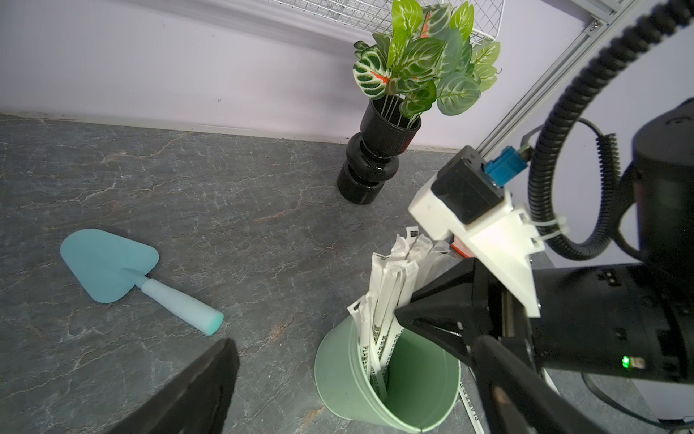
tcp to the teal trowel located at x=112, y=266 along the approach axis, how far
Answer: 17.7 centimeters.
quick check: the teal trowel located at x=112, y=266 left or right of the tool tip
Answer: Left.
